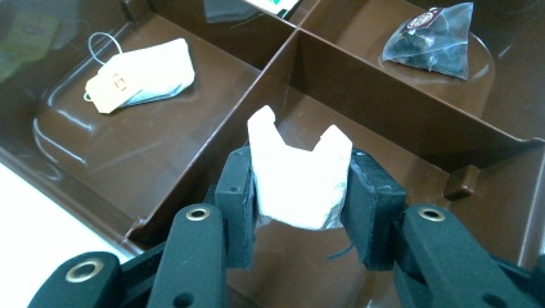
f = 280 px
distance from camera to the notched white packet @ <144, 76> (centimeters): 17.3
